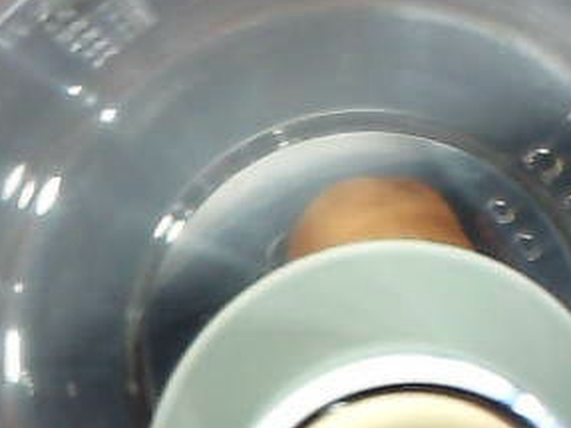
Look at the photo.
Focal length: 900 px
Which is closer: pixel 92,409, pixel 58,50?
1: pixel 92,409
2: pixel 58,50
2
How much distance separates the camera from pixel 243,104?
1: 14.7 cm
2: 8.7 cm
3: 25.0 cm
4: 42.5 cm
3
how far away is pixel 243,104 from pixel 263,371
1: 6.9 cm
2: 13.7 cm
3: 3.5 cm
2
